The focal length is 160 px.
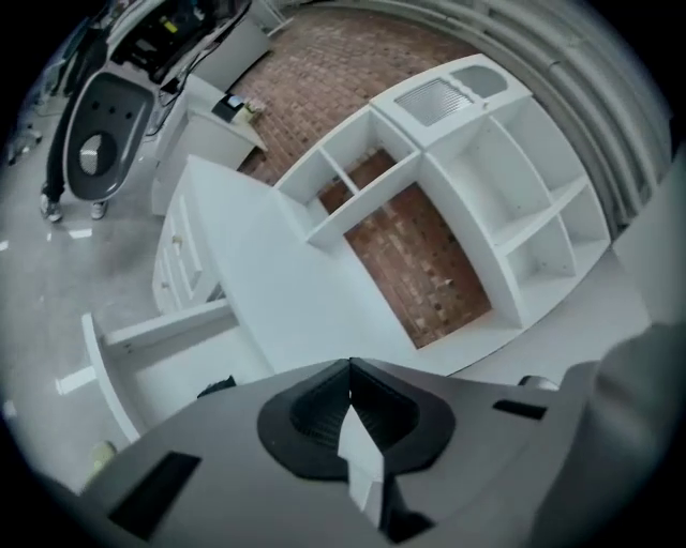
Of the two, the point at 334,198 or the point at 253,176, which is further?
the point at 253,176

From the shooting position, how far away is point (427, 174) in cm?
49.1

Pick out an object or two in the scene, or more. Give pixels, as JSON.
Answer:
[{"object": "drawer wall", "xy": [161, 328]}]

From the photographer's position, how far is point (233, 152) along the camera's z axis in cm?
73.0

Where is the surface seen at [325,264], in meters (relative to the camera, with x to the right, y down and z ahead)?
(-0.073, -0.042, 0.606)

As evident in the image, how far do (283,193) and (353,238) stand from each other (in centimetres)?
39.6

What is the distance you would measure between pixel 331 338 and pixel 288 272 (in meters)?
0.209

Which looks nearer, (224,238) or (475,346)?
(224,238)

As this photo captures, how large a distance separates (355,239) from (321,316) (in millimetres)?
505

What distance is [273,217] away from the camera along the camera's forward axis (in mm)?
483

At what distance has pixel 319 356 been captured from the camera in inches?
13.31

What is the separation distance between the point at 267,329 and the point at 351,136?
0.705 metres

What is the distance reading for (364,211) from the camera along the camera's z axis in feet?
2.058

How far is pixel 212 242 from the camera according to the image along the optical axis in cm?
25.9

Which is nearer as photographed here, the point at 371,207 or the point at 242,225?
the point at 242,225

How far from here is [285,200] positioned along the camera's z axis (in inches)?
23.71

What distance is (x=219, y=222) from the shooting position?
0.292 meters

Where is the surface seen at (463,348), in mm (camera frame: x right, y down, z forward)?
(474, 290, 525)
